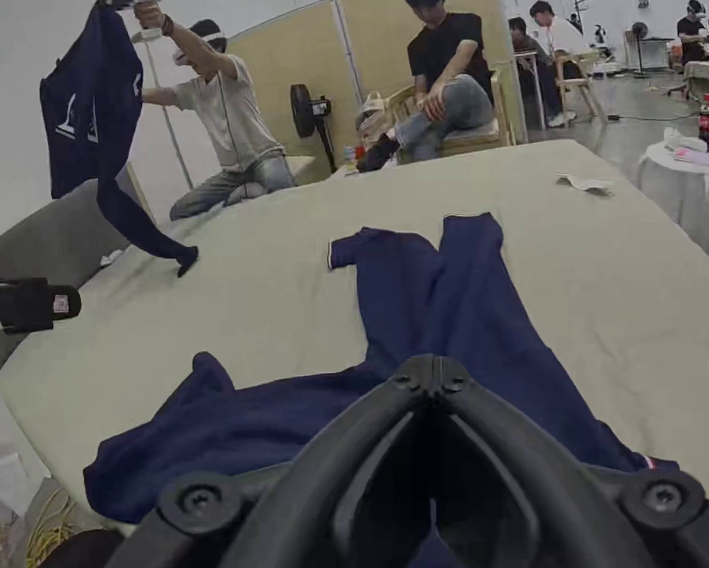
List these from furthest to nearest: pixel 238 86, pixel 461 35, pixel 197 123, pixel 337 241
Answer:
pixel 197 123, pixel 238 86, pixel 461 35, pixel 337 241

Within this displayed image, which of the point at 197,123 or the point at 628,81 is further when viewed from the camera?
the point at 628,81

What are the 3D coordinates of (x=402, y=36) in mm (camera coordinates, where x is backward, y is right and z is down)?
(-1607, 223, -1448)

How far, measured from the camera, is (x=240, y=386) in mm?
444

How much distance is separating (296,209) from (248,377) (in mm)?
671

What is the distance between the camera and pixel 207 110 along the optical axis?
56.24 inches

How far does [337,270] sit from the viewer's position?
61.6cm

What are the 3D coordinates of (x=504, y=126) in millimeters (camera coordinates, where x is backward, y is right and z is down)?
(-1269, 652, -691)

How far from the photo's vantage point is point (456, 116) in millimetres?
1211

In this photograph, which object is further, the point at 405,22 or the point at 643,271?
the point at 405,22

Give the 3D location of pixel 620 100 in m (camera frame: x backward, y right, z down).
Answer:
(-2.803, 3.272, -2.212)

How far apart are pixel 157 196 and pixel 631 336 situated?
6.997 ft

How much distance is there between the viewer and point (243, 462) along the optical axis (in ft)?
1.045

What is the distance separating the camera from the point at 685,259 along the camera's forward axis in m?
0.307

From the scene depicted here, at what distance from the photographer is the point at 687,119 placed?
1.717m

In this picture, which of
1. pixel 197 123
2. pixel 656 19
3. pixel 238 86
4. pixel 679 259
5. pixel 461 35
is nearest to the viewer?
pixel 679 259

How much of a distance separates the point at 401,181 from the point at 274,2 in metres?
3.195

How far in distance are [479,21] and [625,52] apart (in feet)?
21.705

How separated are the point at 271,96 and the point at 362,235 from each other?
73.49 inches

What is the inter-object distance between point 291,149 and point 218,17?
53.53 inches

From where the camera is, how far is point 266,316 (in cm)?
56.4

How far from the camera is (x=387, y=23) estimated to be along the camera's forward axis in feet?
5.207
